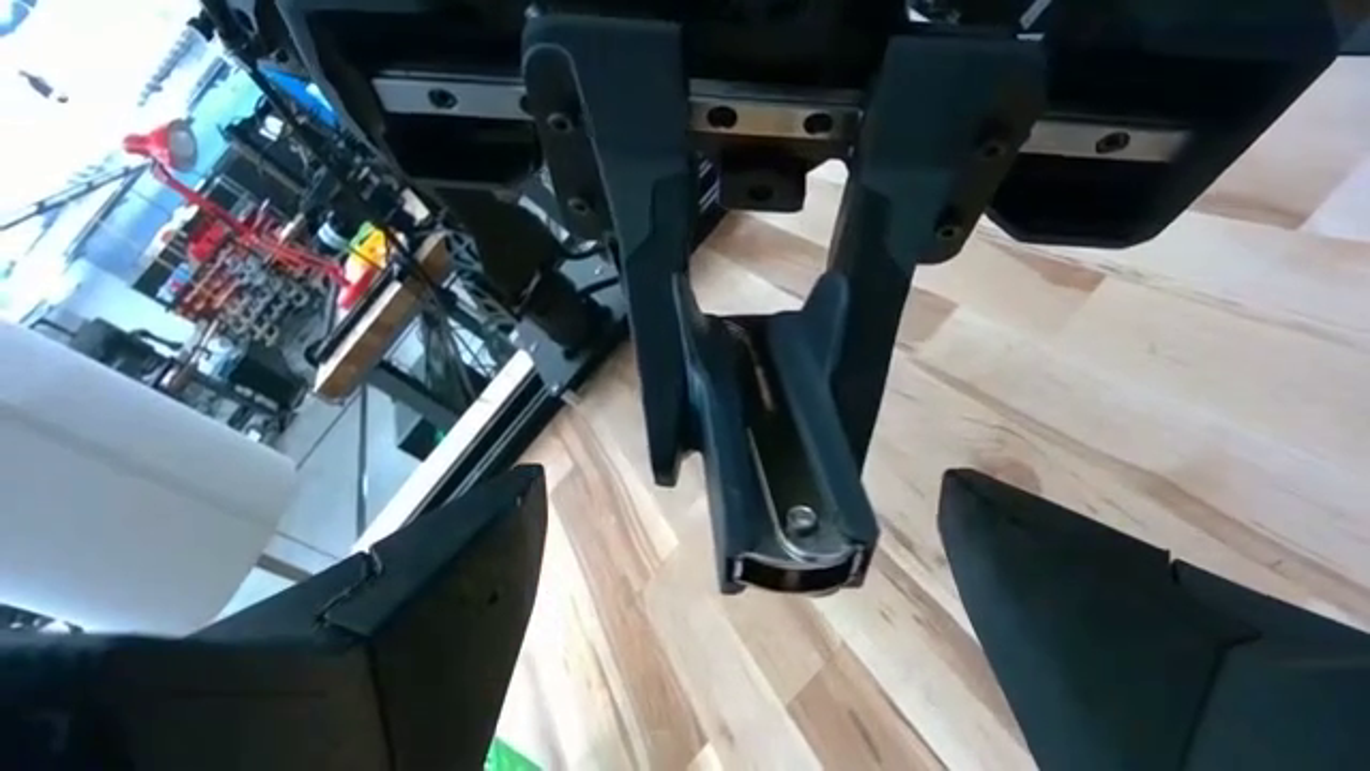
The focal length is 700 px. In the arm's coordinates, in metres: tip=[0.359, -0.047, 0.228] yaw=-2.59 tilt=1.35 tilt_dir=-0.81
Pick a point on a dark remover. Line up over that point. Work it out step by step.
Dark remover: pixel (782, 485)
Spot straight below the gripper: (754, 513)
Error right in the image ≈ 0.010 m
Error up in the image ≈ -0.005 m, ignoring height (the point only appears above the landing spot because of the viewpoint)
Image right, in the arm's axes = (cos(yaw), sin(yaw)) = (cos(-2.59), sin(-2.59)) = (-0.852, -0.524)
Image up, in the arm's axes = (-sin(yaw), cos(yaw)) = (0.524, -0.852)
Move = error right * image right + error up * image up = 0.010 * (-0.852, -0.524) + (-0.005) * (0.524, -0.852) = (-0.011, -0.001) m
Goal = tip + move = (0.359, -0.047) + (-0.011, -0.001) = (0.348, -0.048) m
Distance to move = sqrt((-0.011)^2 + (-0.001)^2) = 0.011 m
Already lined up (within 0.02 m)? 0.011 < 0.02, so yes
